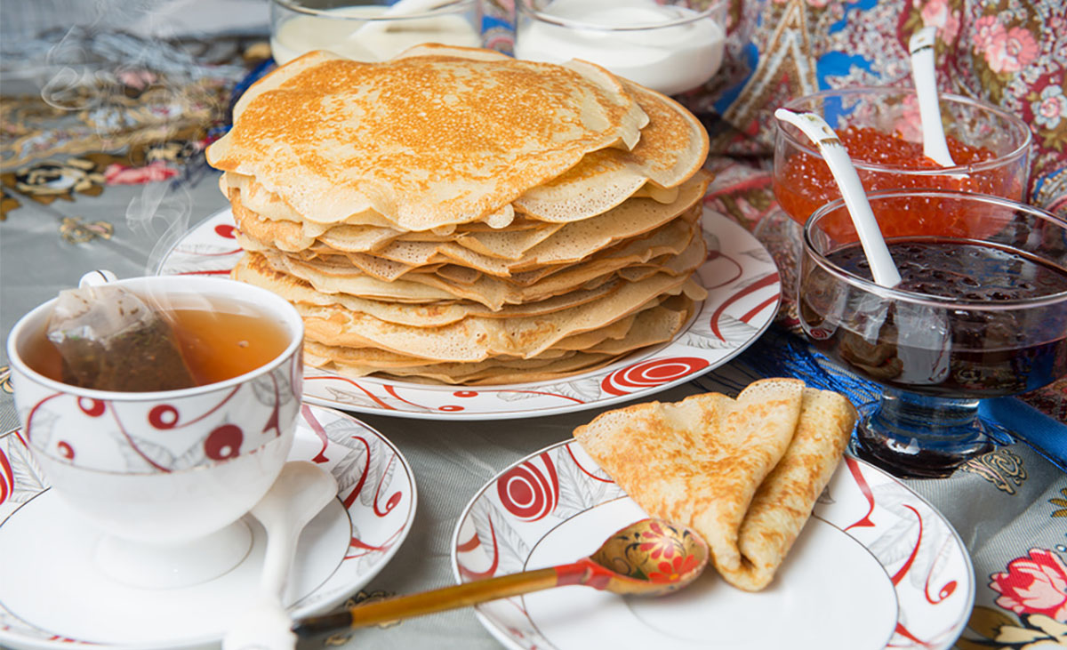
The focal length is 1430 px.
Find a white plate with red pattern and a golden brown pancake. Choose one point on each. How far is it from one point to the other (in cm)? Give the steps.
White plate with red pattern: at (602, 388), depth: about 55.1 cm
Golden brown pancake: at (421, 134), depth: about 56.0 cm
Offset in the image plane: about 12.1 cm
Depth offset = 56.0 - 55.1 = 0.9 cm
Straight-line distance = sqrt(offset in the image plane^2 + depth offset^2) = sqrt(12.1^2 + 0.9^2) = 12.1 cm
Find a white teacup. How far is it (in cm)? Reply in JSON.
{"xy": [165, 441], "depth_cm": 41.9}
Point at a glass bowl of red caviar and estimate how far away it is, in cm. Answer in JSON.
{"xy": [900, 152], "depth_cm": 67.0}
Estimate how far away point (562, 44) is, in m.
0.80
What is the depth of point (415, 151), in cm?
55.1
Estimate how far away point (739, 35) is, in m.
0.86
